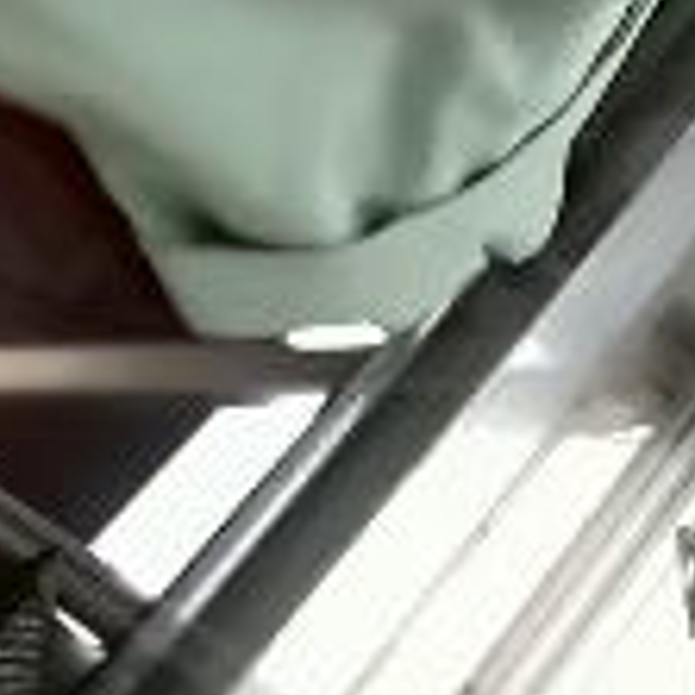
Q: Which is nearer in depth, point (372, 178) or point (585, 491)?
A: point (372, 178)
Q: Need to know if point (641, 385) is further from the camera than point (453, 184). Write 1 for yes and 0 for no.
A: 1
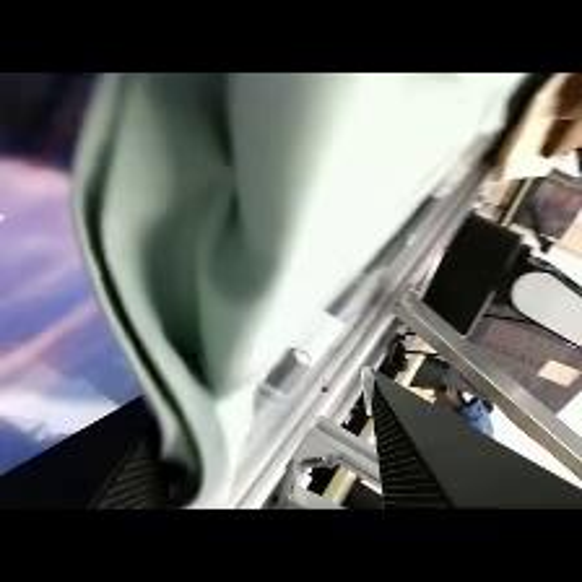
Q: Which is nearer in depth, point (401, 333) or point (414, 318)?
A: point (414, 318)
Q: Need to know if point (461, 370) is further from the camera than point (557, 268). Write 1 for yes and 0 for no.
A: 0
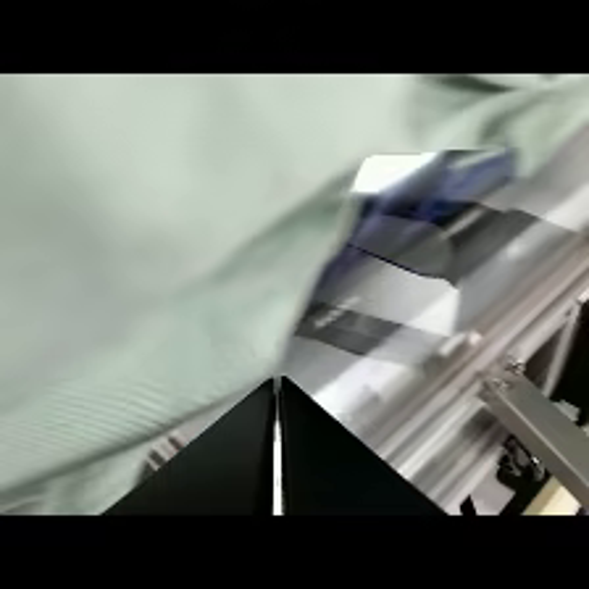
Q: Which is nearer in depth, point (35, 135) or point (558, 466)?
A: point (35, 135)
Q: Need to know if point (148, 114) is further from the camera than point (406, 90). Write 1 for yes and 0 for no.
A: 0
